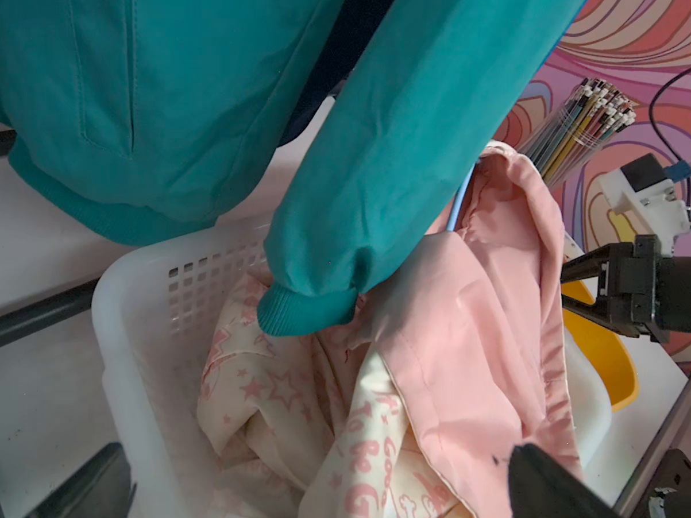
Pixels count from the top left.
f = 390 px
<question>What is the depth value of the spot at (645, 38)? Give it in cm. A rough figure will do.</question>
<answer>about 60cm</answer>
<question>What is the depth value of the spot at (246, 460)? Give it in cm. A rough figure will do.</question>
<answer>about 25cm</answer>
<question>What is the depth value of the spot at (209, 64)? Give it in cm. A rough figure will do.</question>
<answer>about 14cm</answer>
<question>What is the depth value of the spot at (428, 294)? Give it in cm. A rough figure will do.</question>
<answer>about 19cm</answer>
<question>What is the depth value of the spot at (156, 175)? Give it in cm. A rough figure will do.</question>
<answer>about 17cm</answer>
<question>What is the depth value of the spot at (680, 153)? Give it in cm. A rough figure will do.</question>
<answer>about 60cm</answer>
